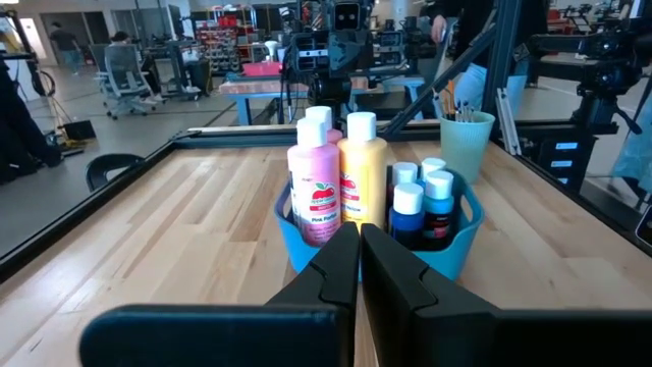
Input: Would panning the wrist camera slightly left bring the green cup nearer the image centre?
Output: No
Input: If a card slides sideways across the lens and the green cup is still visible after the yellow bottle seen at (363, 148) is hidden, which side did the card come from, left or right?
Output: Left
Input: Advising a photographer using on-camera flash on two matching objects: which risks being underexposed, the green cup or the pink bottle seen at (313, 156)?
Output: The green cup
Input: A laser rangefinder at the camera fires one pulse that strikes both the green cup and the pink bottle seen at (313, 156). Does the reflection off the green cup come back earlier?
Output: No
